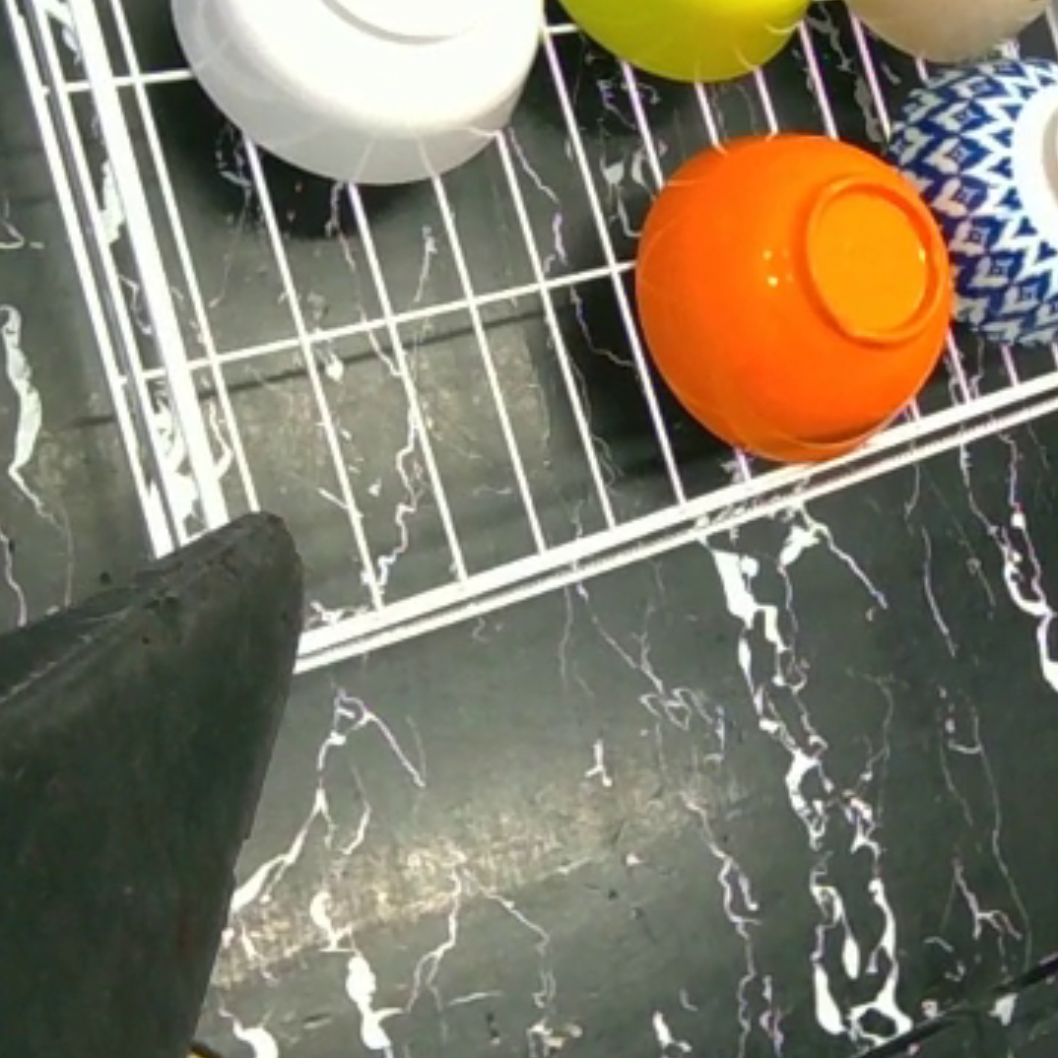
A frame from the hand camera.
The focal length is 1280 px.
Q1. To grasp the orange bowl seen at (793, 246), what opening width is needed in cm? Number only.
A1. 10.1

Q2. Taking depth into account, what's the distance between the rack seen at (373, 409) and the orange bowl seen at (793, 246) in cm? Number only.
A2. 15.0

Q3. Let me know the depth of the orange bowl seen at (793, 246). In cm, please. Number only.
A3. 39.9

